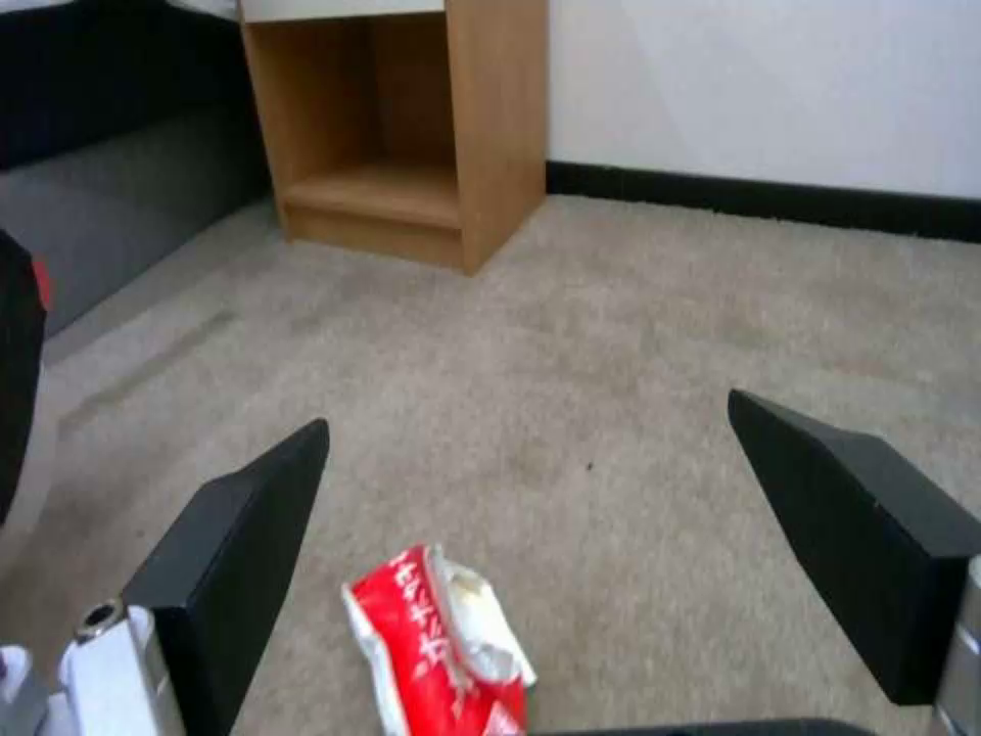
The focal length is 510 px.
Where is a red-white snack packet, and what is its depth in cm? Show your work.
Pixel: (451, 671)
Endpoints: (372, 670), (509, 628)
Span in pixels = sqrt((509 - 372)^2 + (670 - 628)^2) = 143 px
Real span: about 9.4 cm
Distance from the camera = focal length * real span / span in pixels = 510 * 9.4 / 143 = 33.5 cm
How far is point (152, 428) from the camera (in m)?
0.56
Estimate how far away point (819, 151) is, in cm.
78.4
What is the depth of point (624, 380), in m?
0.56
